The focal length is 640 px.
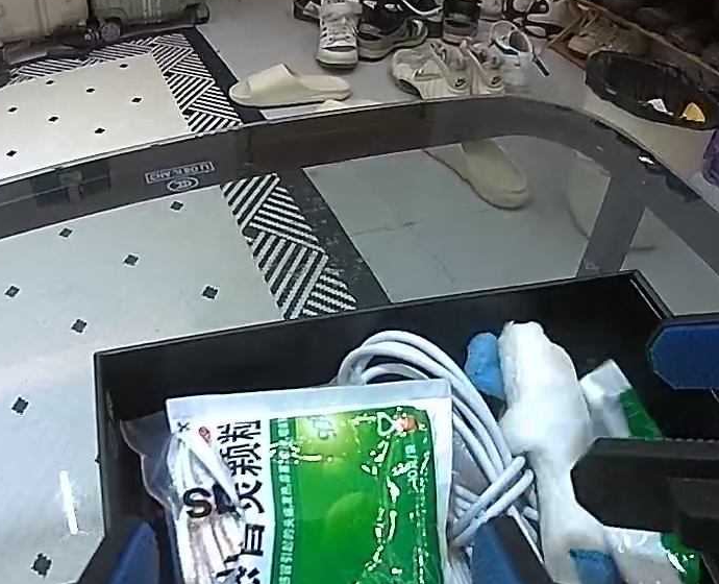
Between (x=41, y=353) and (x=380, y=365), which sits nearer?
(x=380, y=365)

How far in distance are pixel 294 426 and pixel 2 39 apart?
1.833 metres

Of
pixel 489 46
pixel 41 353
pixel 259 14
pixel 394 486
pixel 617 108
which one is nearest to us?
pixel 394 486

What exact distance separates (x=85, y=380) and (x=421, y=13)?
137.8 centimetres

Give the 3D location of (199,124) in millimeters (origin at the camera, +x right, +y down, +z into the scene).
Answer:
(-327, -354, 1277)

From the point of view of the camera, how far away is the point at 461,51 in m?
1.386

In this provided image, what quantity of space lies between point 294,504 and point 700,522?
8.4 centimetres

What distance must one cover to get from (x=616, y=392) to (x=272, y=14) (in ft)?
6.271

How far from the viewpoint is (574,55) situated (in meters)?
1.746

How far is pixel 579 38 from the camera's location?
175.6 centimetres

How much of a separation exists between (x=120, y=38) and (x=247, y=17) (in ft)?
1.268

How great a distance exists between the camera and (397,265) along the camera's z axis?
98.5cm

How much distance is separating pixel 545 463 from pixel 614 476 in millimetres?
54

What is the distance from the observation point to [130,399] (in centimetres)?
16.2

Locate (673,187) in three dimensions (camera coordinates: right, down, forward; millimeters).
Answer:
(226, -80, 420)

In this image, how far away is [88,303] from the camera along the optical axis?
0.873 meters

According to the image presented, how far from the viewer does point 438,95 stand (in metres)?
1.352

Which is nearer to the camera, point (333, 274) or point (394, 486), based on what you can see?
point (394, 486)

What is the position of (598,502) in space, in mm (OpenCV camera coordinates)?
(46, 39, 112)

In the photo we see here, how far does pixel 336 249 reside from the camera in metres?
1.001

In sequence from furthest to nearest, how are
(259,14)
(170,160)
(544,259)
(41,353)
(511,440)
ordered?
(259,14)
(544,259)
(41,353)
(170,160)
(511,440)

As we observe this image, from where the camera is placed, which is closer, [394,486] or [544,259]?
[394,486]

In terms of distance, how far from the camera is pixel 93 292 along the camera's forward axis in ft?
2.919
